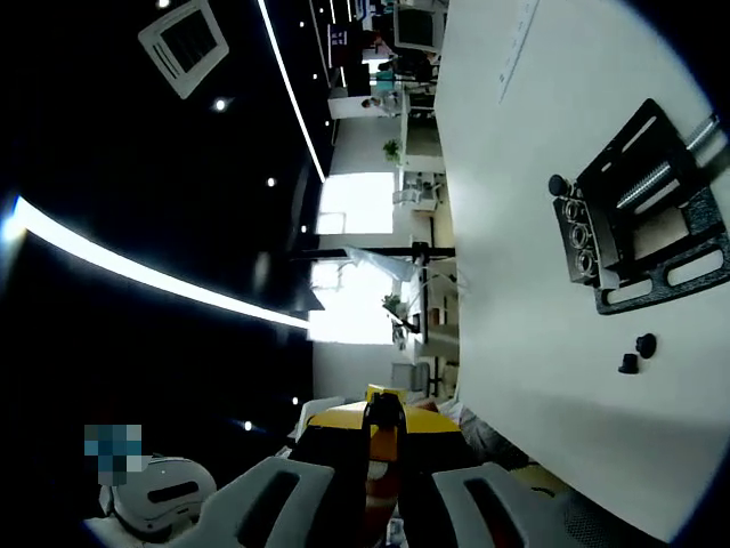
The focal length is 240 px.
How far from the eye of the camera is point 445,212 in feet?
11.557

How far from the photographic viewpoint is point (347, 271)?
4.131 m

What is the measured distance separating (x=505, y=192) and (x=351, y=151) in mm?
5025

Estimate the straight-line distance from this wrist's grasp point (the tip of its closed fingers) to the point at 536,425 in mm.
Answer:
254

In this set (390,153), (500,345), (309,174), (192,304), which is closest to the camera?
(500,345)

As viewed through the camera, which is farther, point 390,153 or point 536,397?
point 390,153

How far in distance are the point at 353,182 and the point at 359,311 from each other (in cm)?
253.1

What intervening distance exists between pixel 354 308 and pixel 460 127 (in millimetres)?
3691

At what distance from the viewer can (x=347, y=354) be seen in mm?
4045

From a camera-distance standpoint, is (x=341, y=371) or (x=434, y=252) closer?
(x=434, y=252)

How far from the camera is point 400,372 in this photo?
11.555ft

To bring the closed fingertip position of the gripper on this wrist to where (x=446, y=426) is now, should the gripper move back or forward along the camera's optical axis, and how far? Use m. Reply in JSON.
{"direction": "back", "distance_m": 0.043}

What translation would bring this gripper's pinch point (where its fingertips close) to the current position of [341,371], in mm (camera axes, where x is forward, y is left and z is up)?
(3901, 618, -1380)

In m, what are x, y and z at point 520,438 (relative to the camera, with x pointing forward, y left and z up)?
(0.254, -0.208, -0.217)

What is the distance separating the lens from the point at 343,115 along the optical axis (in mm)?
4109

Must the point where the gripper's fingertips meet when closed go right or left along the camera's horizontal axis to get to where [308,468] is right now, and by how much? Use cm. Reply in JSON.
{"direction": "left", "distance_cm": 2.2}

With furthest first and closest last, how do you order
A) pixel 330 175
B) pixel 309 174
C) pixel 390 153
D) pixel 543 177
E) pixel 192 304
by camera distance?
1. pixel 330 175
2. pixel 309 174
3. pixel 390 153
4. pixel 192 304
5. pixel 543 177

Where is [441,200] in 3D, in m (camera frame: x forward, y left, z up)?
(3.733, -1.084, 1.474)

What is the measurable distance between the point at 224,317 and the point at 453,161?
9.359ft

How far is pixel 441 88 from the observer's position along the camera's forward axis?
2.161 feet

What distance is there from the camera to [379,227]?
440.4 centimetres

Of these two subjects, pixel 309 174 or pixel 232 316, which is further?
pixel 309 174

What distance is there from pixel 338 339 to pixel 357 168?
3358mm

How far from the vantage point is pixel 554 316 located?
0.228m

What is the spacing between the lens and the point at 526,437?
241 mm

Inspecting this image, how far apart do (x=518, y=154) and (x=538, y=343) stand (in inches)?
10.91

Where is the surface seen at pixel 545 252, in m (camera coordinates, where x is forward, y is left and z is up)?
(0.247, -0.211, 0.045)
